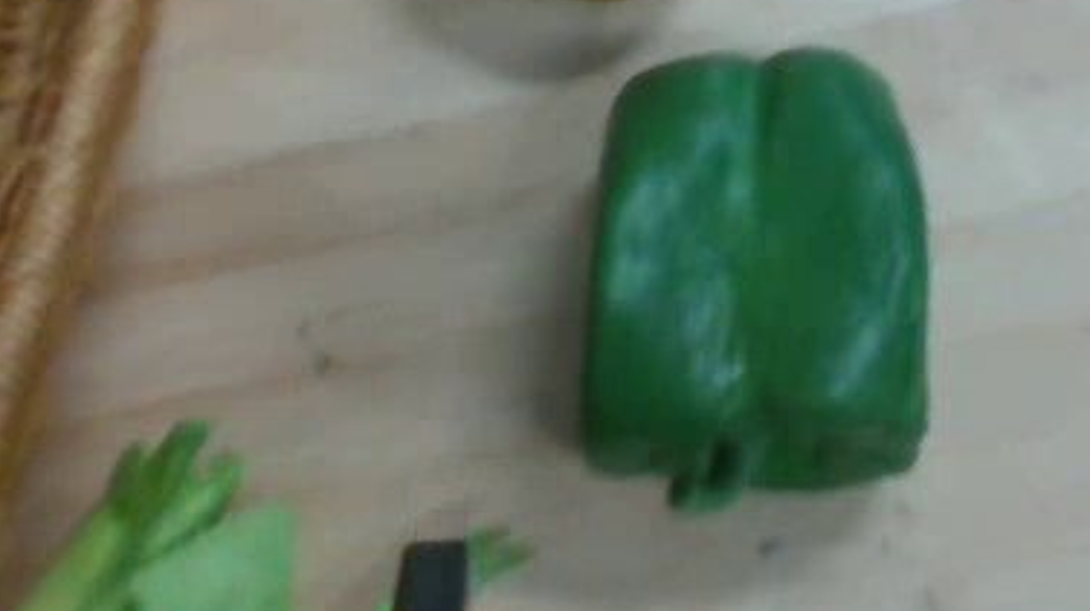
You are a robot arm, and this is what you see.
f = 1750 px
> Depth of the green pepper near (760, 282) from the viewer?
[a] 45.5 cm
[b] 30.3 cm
b
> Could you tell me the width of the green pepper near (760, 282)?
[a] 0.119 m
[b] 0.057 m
b
